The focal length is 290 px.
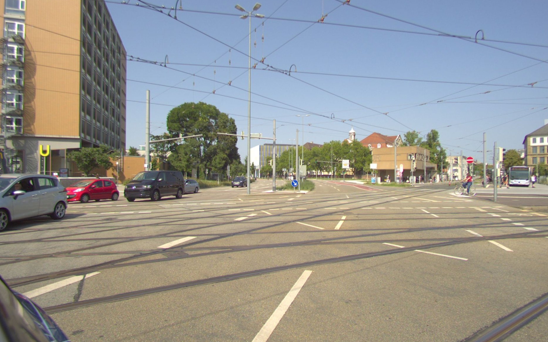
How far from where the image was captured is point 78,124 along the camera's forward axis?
4766 cm

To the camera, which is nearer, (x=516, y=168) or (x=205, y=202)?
(x=205, y=202)

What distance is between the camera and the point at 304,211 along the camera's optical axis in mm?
12123

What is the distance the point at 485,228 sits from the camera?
316 inches

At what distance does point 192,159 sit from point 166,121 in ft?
134

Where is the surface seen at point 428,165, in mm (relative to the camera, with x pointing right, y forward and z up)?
(32341, 61647, 1122)

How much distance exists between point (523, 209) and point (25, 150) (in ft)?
196

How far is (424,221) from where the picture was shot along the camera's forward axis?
9281mm

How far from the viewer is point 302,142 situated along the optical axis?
171 ft

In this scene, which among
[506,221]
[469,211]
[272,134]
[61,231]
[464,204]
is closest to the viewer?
[61,231]

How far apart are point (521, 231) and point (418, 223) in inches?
95.8

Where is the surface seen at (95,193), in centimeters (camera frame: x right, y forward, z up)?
(-1126, 1847, -141)

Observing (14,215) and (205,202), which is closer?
(14,215)

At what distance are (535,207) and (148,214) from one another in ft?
55.7

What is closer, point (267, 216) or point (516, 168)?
point (267, 216)

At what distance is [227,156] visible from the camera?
75427 mm

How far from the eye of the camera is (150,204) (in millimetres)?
15532

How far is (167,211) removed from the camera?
12.7 metres

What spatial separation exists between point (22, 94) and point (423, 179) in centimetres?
7066

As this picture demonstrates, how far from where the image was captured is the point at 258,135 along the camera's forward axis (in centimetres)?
3078

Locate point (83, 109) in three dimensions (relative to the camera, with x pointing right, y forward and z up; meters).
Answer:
(-33.32, 51.15, 10.45)

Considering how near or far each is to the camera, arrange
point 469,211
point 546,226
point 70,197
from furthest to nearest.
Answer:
point 469,211 → point 70,197 → point 546,226

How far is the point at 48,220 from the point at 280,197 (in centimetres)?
1360
